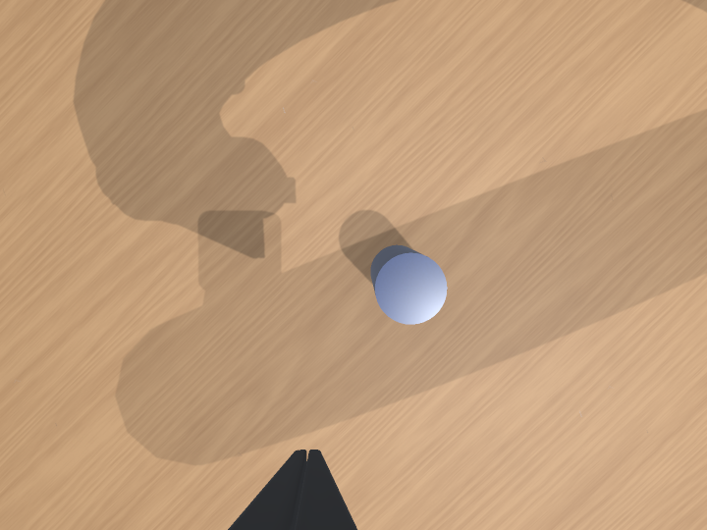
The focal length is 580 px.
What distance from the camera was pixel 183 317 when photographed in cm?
33.8

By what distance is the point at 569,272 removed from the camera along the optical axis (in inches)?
13.17

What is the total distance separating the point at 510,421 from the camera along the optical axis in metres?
0.341

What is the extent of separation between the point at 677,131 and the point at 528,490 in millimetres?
224

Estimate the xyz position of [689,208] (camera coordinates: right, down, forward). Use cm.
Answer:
(19.2, -3.2, 33.1)

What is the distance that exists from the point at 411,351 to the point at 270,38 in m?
0.195

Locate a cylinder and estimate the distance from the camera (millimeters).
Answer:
[407,285], 247 millimeters

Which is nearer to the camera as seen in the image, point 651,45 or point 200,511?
point 651,45

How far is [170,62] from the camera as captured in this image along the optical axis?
0.328m

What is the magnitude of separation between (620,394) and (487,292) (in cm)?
9.8

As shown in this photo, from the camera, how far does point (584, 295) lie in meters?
0.335

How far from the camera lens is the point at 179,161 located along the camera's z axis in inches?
13.06

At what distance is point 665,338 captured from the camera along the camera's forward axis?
1.105ft

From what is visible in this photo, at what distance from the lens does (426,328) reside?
33.7 cm

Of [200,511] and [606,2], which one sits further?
[200,511]

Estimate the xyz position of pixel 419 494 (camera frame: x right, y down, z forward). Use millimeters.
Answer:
(39, 136, 345)

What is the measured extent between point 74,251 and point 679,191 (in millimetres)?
349
